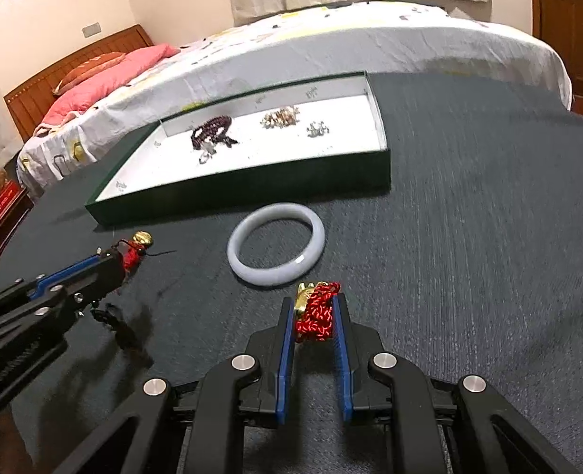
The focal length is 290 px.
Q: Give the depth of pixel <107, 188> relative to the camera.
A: 0.309 metres
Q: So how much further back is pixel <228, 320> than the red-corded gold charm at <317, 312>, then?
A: 0.056 metres
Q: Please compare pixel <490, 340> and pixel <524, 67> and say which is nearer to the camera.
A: pixel <490, 340>
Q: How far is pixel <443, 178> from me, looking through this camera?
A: 0.204 metres
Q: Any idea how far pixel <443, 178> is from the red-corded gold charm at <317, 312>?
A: 0.161 metres
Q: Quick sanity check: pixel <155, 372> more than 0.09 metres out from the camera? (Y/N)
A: Y
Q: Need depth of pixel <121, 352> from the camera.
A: 0.171 metres
